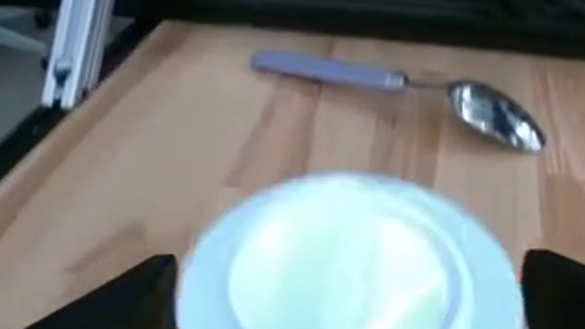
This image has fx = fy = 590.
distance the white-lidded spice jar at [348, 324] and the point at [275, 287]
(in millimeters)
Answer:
11 millimeters.
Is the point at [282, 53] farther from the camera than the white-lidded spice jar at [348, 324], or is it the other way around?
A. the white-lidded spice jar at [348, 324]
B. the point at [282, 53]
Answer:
B
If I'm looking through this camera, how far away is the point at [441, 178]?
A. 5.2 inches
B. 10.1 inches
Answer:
B
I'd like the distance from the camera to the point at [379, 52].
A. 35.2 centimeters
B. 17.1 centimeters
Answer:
A
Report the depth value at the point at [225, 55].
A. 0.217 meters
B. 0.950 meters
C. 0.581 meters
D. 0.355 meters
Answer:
D
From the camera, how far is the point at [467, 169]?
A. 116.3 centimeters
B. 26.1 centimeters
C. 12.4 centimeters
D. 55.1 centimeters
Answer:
B
